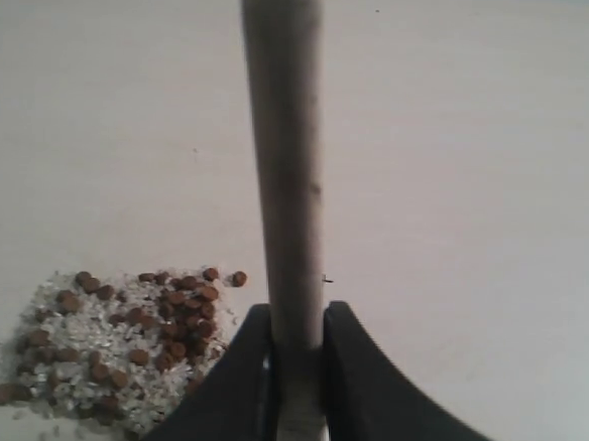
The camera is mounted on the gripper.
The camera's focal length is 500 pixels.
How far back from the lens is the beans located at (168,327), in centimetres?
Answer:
approximately 23.8 cm
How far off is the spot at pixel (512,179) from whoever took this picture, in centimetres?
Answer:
approximately 35.6 cm
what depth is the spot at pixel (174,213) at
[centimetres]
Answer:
approximately 28.8 cm
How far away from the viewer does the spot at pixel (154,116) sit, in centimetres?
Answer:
approximately 34.0 cm
